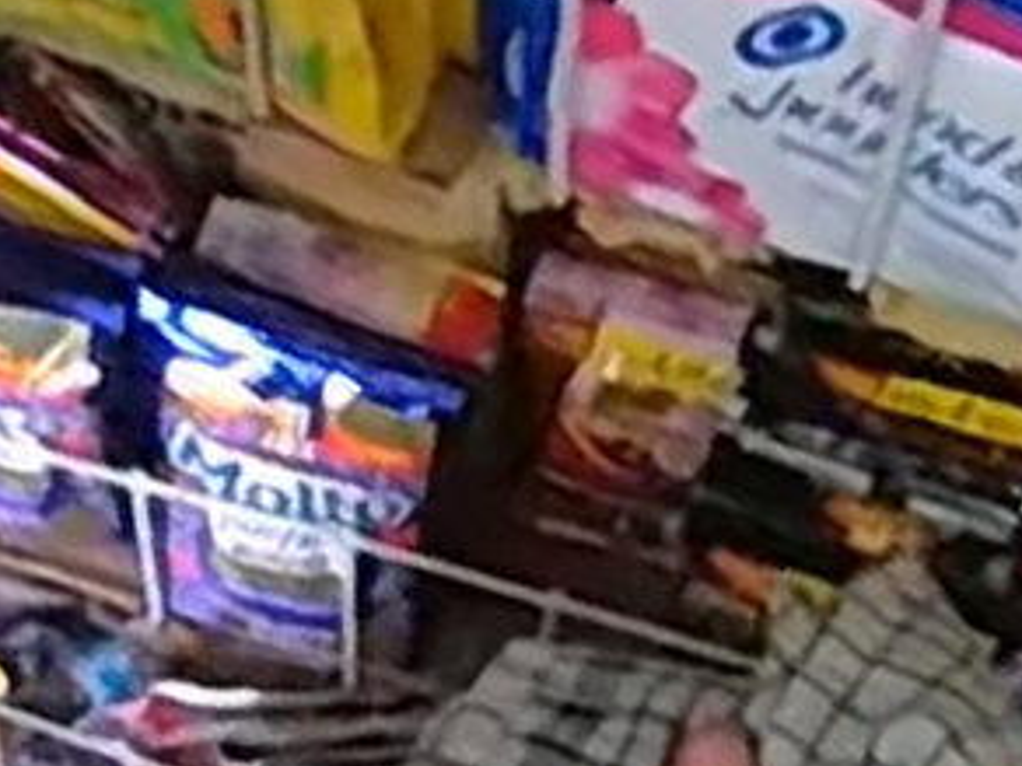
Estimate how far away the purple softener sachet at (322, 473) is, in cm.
60.3
